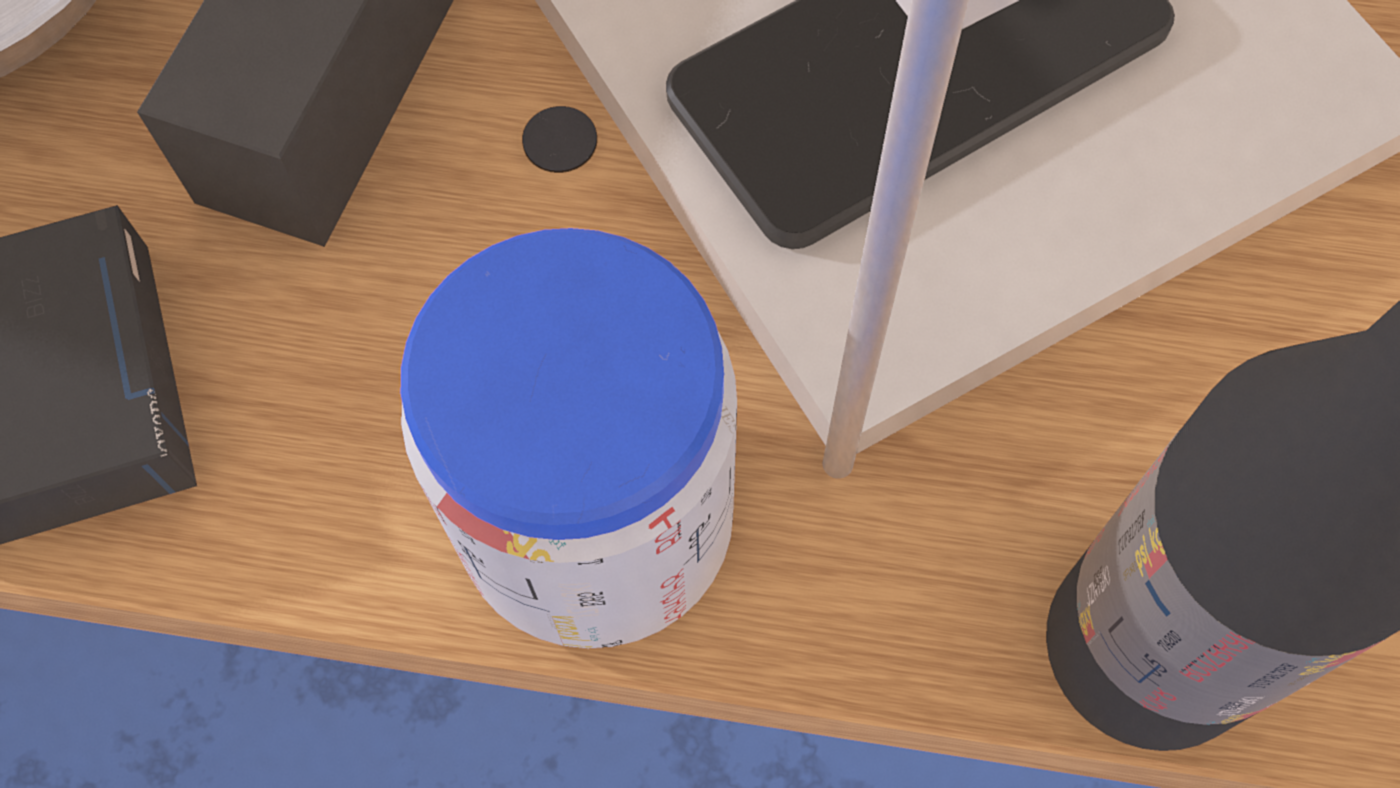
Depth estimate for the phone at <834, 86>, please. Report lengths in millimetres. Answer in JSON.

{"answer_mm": 471}

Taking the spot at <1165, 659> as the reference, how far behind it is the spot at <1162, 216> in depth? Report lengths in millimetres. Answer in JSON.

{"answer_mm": 114}

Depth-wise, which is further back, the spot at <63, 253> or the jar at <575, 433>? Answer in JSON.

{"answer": "spot at <63, 253>"}

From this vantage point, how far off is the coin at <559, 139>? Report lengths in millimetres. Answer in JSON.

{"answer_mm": 492}

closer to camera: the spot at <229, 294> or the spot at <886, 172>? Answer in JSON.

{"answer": "spot at <886, 172>"}

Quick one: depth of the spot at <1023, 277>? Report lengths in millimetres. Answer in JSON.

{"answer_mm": 454}

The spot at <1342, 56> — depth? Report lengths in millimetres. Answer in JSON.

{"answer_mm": 484}

